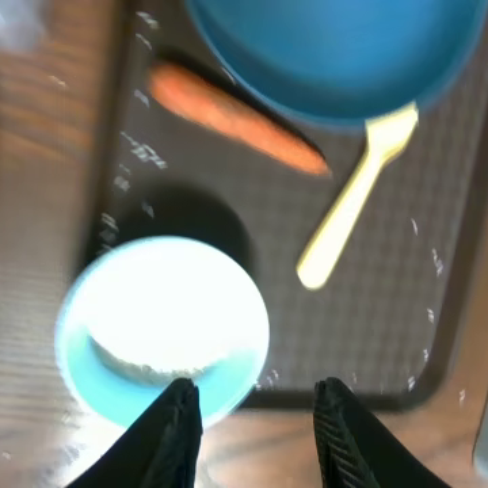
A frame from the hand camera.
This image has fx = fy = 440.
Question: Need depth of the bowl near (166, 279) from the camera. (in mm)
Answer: About 286 mm

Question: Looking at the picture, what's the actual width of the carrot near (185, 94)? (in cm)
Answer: About 2.3 cm

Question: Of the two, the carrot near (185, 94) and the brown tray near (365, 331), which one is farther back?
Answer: The brown tray

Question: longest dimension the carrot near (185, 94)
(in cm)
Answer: About 13.0 cm

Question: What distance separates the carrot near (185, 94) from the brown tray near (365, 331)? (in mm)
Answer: About 222 mm

